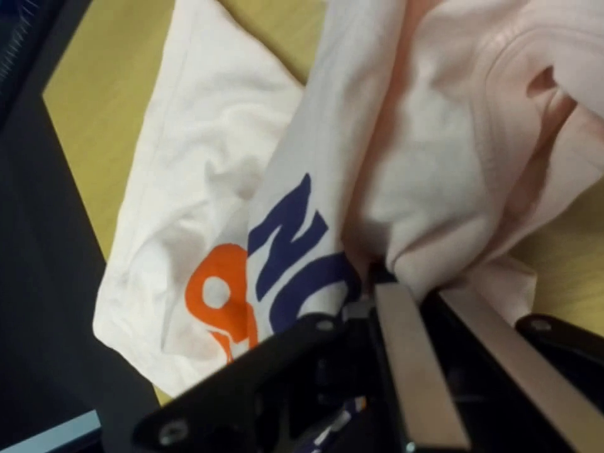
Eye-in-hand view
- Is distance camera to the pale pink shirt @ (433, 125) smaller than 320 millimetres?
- Yes.
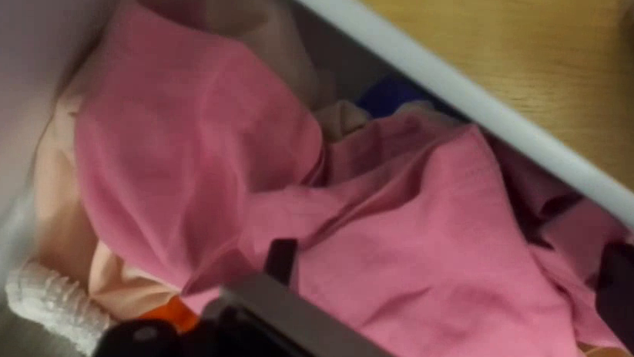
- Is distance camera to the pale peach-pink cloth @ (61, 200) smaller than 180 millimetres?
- No.
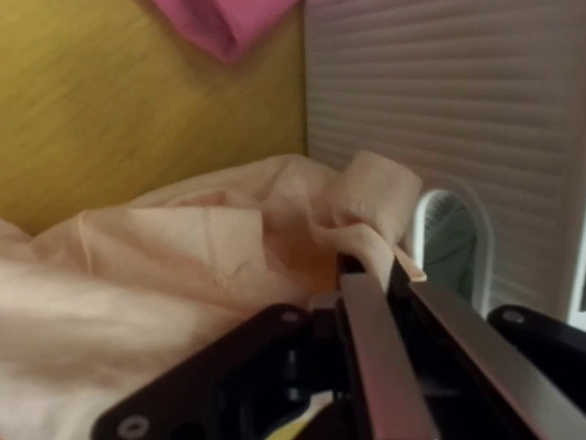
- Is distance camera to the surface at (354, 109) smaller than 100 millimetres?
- No.
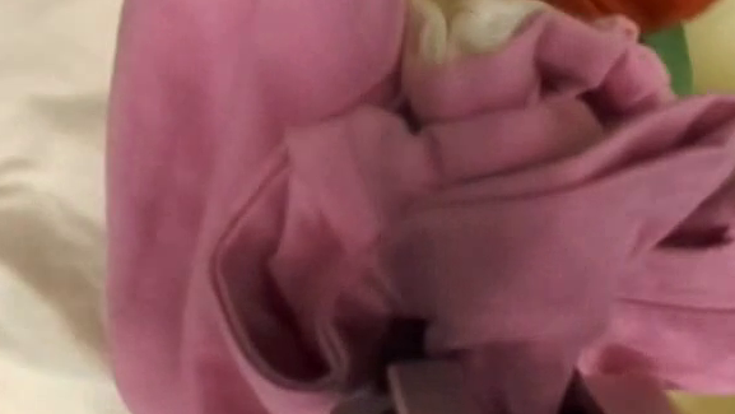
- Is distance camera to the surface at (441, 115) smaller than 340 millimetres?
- Yes.
